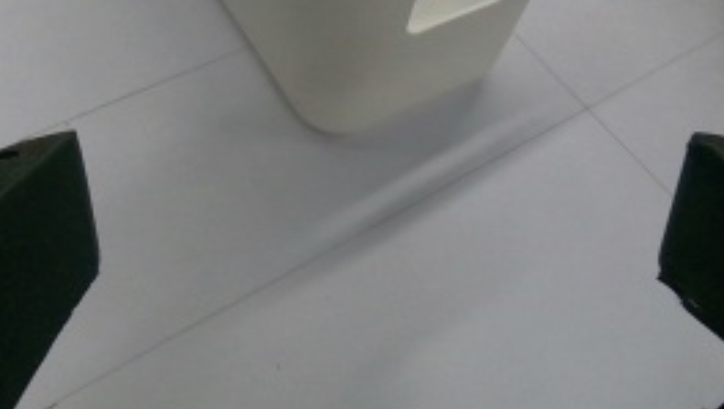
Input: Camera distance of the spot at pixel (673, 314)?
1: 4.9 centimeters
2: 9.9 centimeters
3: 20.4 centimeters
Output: 3
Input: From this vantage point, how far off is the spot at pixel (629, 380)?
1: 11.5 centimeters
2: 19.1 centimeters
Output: 2
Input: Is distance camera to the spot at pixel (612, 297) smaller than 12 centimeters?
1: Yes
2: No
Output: 2
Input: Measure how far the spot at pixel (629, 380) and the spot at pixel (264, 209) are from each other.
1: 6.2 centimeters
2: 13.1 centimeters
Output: 2
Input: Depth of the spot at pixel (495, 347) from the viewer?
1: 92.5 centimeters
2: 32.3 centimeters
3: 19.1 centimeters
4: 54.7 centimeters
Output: 3
